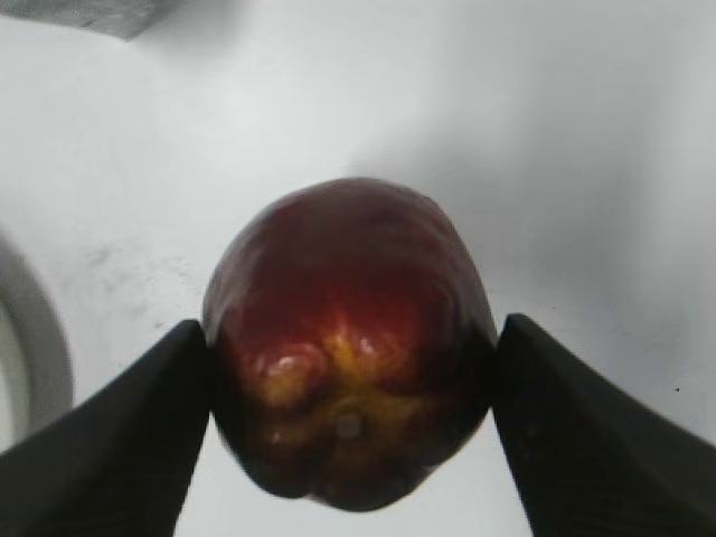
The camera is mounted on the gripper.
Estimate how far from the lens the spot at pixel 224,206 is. From the lens, the spot at pixel 224,206 is about 22.4 centimeters away.
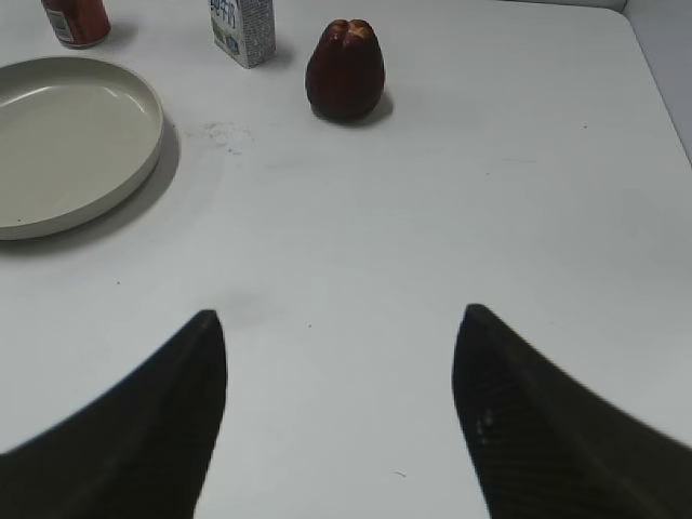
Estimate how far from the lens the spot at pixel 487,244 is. From the lens, the spot at pixel 487,244 is about 42.3 centimeters away.
